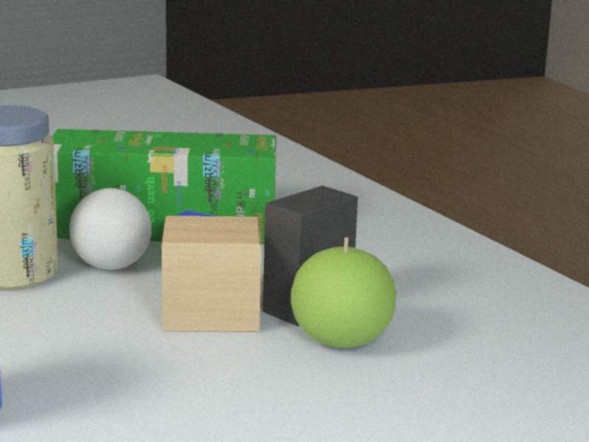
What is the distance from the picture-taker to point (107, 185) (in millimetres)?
1061

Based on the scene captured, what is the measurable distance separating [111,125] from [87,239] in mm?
450

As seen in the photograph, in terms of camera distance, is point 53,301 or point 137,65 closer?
point 53,301

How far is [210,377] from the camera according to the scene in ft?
2.768

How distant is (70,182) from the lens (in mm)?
1061

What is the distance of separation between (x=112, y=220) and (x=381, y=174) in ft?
8.223

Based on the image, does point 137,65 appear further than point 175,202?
Yes

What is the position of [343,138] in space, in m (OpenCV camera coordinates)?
(0.145, -0.245, 3.779)

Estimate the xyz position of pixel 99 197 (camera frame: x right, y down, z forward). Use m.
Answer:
(-0.151, -0.019, 0.992)

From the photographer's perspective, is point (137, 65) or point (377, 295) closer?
point (377, 295)

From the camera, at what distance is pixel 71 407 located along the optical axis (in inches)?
31.46

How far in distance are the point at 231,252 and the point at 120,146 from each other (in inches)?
8.82

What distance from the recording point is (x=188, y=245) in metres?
0.887

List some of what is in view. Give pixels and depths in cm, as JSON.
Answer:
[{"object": "block", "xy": [210, 274], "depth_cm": 89.5}, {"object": "box", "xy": [302, 239], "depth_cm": 90.2}]

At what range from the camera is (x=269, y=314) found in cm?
94.0

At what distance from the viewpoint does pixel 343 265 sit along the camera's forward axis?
2.837ft

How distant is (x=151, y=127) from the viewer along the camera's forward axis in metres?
1.414

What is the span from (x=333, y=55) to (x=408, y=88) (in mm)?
301
